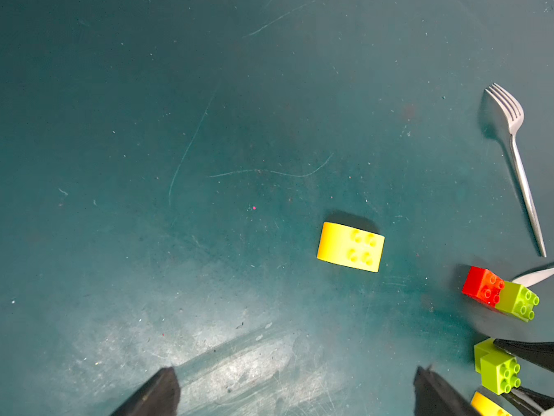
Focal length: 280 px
Question: Which direction along the image's vertical axis must the gripper shift to point at the fork at [510, 105]? Reply in plain English.
Answer: Shift up, then it points at the fork at [510, 105].

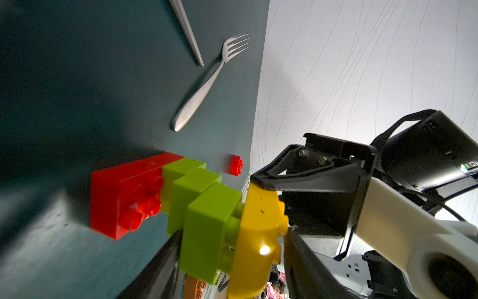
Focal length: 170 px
Question: Which direction along the image's vertical axis must the gripper shift to point at the lime green brick at [211, 223]? Reply in plain English.
Answer: Shift up, then it points at the lime green brick at [211, 223].

